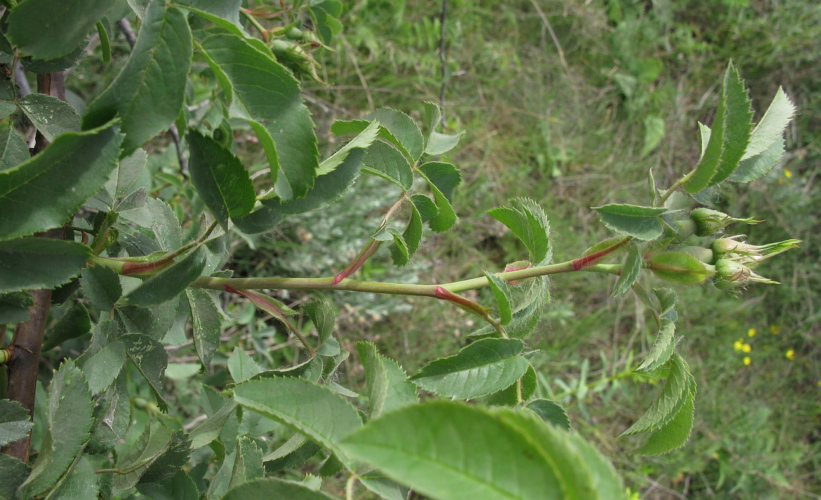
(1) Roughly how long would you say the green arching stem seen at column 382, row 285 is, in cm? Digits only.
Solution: 13.0
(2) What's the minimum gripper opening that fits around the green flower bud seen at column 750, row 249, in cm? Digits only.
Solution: 0.6
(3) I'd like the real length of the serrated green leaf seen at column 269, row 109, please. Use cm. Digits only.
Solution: 3.5
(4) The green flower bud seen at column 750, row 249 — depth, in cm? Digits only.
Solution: 16.7
